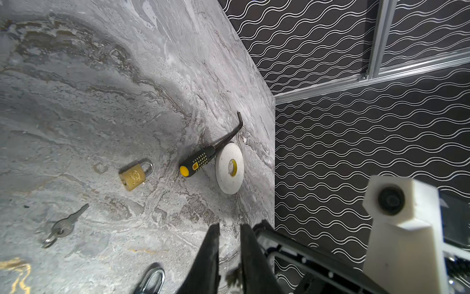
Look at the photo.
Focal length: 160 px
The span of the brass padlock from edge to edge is 2 centimetres.
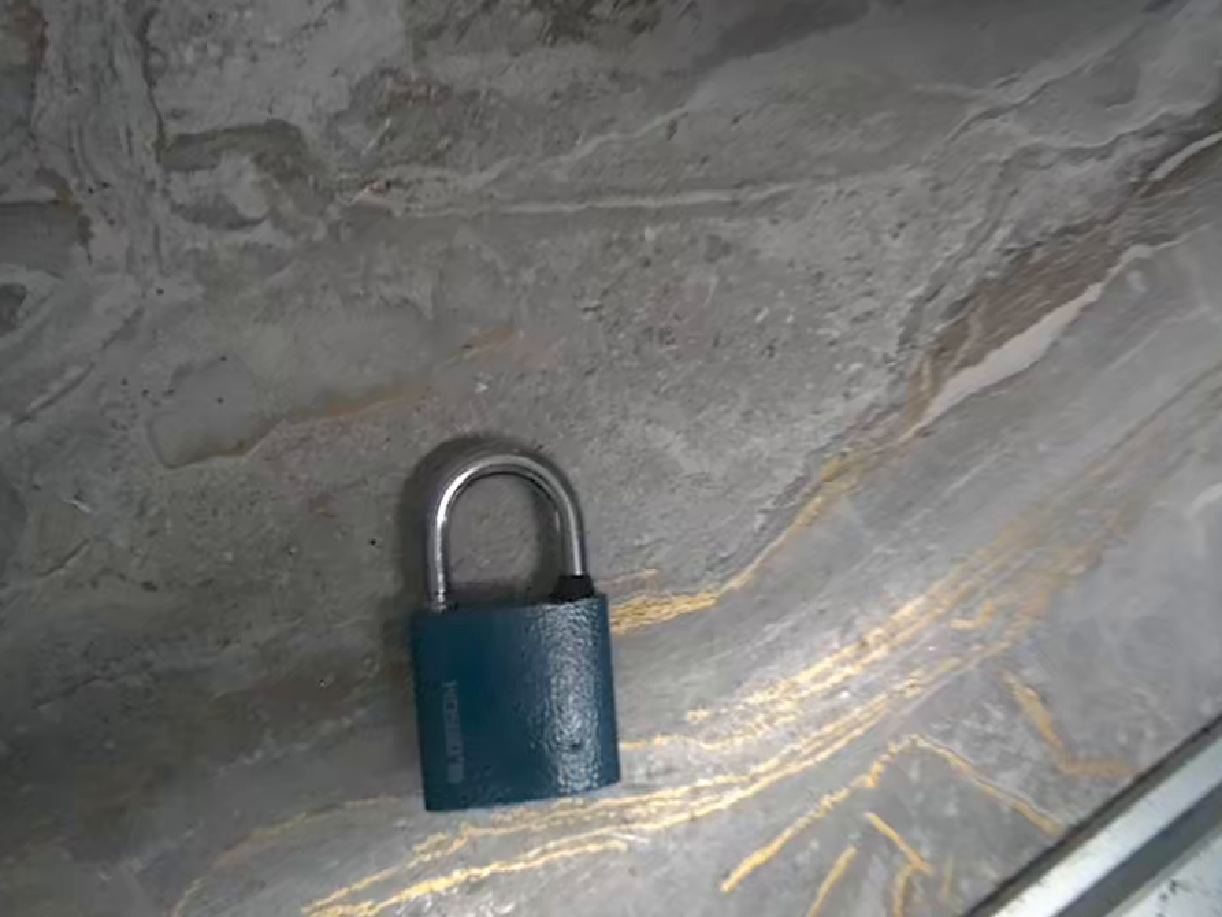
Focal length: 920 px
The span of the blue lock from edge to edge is 4 centimetres.
